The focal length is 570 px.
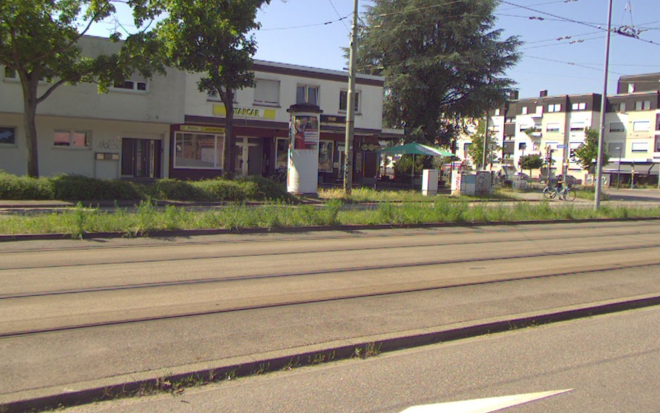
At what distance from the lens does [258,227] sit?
12400 mm

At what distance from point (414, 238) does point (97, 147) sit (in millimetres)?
21404

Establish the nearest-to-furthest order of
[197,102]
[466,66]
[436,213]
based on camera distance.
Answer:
[436,213], [197,102], [466,66]

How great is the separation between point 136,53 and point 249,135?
16398 millimetres

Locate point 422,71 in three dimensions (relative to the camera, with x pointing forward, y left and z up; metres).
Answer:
(49.48, -7.61, 10.91)

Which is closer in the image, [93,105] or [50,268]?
[50,268]

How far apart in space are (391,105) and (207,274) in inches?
1731

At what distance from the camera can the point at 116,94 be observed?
27.0 metres

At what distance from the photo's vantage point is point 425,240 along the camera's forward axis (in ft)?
40.9

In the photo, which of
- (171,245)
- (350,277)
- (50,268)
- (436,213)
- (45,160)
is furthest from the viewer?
(45,160)

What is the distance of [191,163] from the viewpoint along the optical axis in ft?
105

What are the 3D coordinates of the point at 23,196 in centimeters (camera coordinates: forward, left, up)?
(1760, 1003, 29)

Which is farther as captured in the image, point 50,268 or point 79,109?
point 79,109

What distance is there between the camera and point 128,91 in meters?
27.3

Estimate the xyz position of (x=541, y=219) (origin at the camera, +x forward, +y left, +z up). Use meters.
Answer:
(18.59, -6.28, -0.36)

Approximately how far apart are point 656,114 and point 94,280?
300 feet

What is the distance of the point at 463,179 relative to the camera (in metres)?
34.4

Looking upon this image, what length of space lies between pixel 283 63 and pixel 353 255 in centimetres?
2503

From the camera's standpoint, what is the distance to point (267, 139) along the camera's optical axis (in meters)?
35.2

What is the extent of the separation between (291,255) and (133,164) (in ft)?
76.7

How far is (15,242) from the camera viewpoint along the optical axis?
8871 millimetres

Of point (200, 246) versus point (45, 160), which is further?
point (45, 160)

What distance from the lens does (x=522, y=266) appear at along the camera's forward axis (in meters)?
9.93
